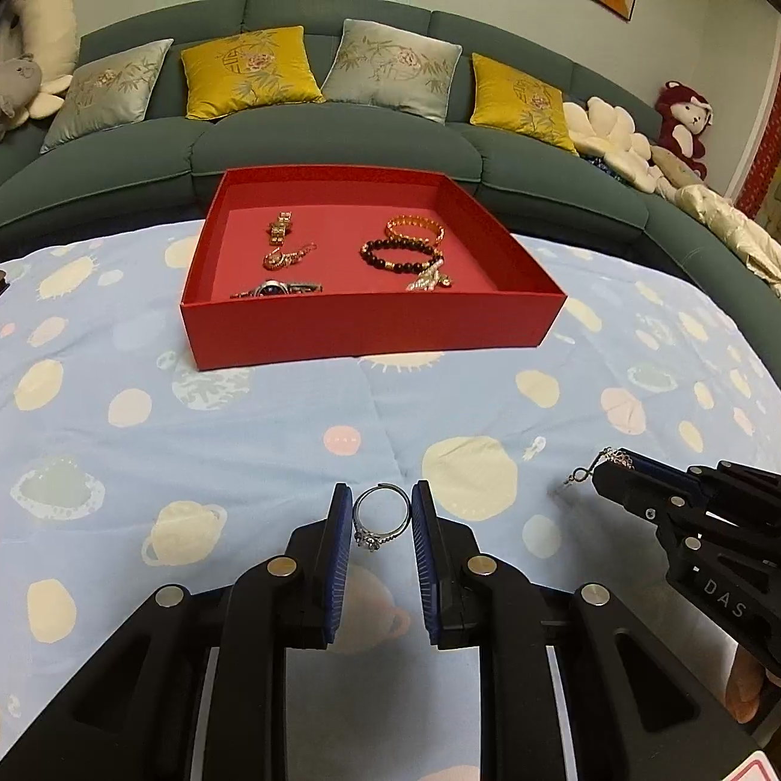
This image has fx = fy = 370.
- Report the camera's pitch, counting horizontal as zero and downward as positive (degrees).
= 49
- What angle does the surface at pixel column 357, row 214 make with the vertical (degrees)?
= 86
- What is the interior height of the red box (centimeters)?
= 4.7
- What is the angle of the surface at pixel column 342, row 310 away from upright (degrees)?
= 2
